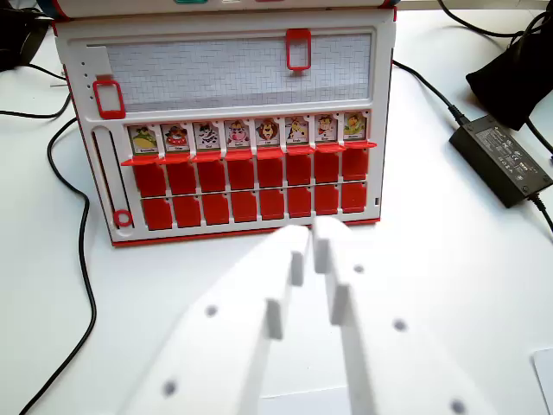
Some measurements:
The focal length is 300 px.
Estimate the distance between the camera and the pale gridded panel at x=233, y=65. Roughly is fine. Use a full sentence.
Along the camera's viewing axis, the pale gridded panel at x=233, y=65 is 28 cm out.
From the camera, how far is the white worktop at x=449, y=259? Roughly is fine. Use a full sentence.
The estimated depth of the white worktop at x=449, y=259 from the camera is 34 cm.
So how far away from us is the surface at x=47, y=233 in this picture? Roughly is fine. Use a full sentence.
The photo places the surface at x=47, y=233 at a depth of 34 cm.
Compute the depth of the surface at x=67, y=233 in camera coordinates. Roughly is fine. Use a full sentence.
Along the camera's viewing axis, the surface at x=67, y=233 is 34 cm out.
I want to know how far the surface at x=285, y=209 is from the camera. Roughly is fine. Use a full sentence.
From the look of it, the surface at x=285, y=209 is 34 cm from the camera.
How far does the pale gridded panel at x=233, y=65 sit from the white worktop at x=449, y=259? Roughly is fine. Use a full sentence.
The actual distance between the white worktop at x=449, y=259 and the pale gridded panel at x=233, y=65 is close to 31 cm.
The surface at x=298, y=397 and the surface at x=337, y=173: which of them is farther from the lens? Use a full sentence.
For the surface at x=298, y=397 versus the surface at x=337, y=173, the deeper object is the surface at x=337, y=173.
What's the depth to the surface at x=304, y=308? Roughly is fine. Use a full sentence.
The depth of the surface at x=304, y=308 is 31 cm.
